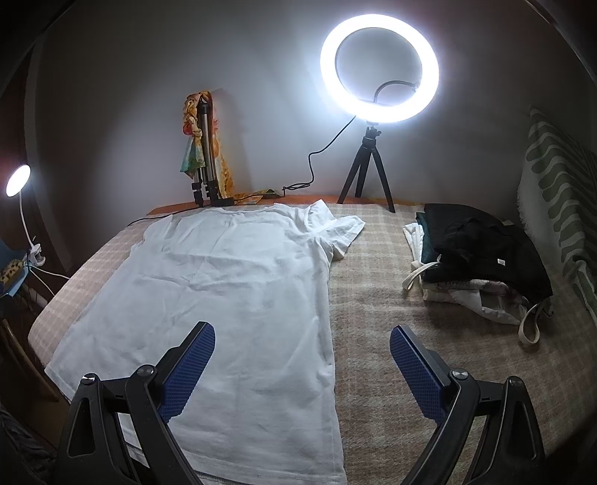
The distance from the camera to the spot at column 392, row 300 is 267 mm.
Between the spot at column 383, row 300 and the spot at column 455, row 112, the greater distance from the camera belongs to the spot at column 455, row 112.
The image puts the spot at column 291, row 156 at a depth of 565 mm.
